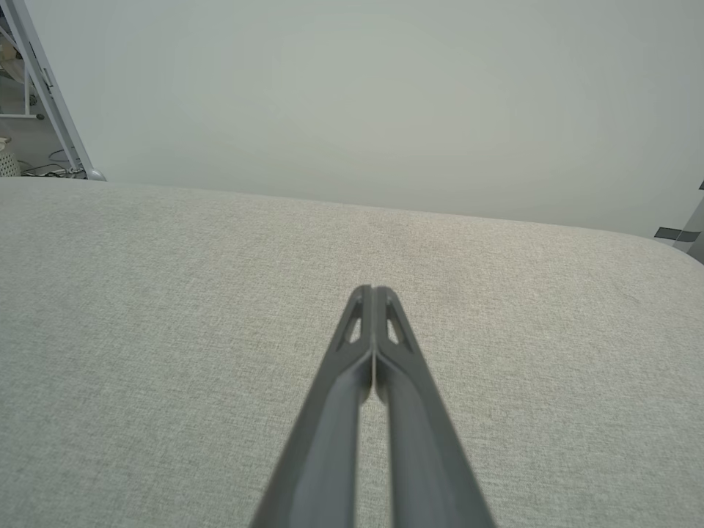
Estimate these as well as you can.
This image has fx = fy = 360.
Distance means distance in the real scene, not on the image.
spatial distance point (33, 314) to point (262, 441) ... 0.227 meters
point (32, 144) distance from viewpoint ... 1.652 meters
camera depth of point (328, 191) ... 0.690 meters
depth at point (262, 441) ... 0.214 meters
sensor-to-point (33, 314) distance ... 0.288 meters
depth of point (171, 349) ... 0.263 meters
